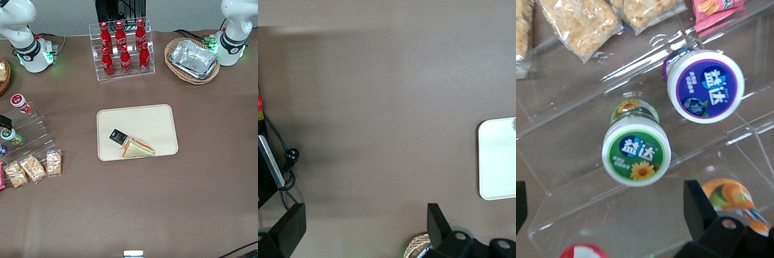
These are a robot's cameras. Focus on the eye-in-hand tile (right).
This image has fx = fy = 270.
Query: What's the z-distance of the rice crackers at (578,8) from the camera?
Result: 32 cm
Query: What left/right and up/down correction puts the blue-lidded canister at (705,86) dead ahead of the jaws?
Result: 7 cm to the right / 5 cm up
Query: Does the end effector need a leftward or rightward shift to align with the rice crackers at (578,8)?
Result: Left
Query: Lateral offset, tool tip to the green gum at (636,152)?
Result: 2 cm to the right
